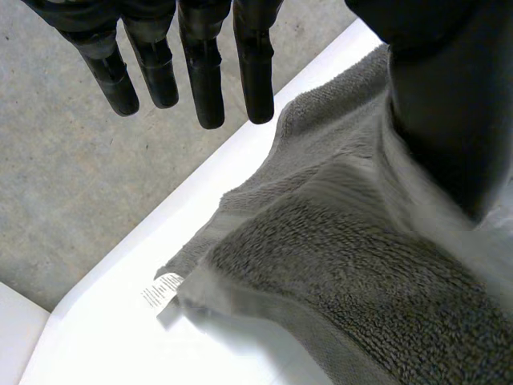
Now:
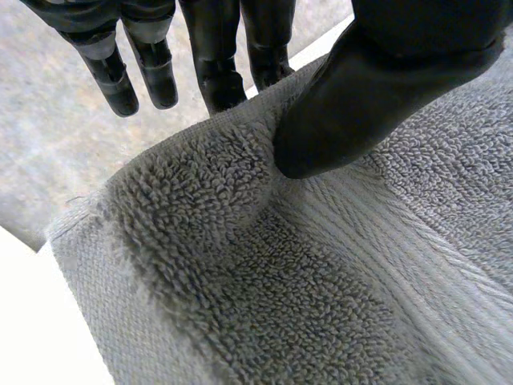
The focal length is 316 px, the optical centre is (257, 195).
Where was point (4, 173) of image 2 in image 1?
[17, 242]
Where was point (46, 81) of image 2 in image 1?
[47, 153]
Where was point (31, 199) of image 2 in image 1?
[43, 262]
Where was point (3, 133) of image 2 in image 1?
[12, 205]
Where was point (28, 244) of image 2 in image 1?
[43, 306]
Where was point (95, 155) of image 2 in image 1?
[98, 213]
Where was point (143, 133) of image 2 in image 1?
[139, 187]
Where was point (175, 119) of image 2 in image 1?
[169, 170]
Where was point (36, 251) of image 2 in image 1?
[50, 311]
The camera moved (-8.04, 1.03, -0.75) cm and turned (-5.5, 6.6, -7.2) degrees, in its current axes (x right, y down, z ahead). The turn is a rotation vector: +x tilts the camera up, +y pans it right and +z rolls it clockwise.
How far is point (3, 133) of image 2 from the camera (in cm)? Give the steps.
Same point in image 1: (12, 205)
Lens distortion: small
With the camera's turn undone = (12, 205) rotated by (5.5, -6.6, 7.2) degrees = (-51, 137)
Parallax in x = -51 - 3 = -54 px
Pixels from centre = -51 - 257 = -308 px
Depth = (focal length * move right - pixels from centre * move ahead) / parallax = (316 * (-8.04) - (-308) * (-0.75)) / (-54) = (-2540.64 - 231) / (-54) = -2771.64 / (-54) = 51.3 cm
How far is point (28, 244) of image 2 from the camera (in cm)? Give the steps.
Same point in image 1: (43, 306)
Lens distortion: small
With the camera's turn undone = (43, 306) rotated by (5.5, -6.6, 7.2) degrees = (-20, 250)
Parallax in x = -20 - 28 = -48 px
Pixels from centre = -20 - 257 = -277 px
Depth = (focal length * move right - pixels from centre * move ahead) / parallax = (316 * (-8.04) - (-277) * (-0.75)) / (-48) = (-2540.64 - 207.75) / (-48) = -2748.39 / (-48) = 57.3 cm
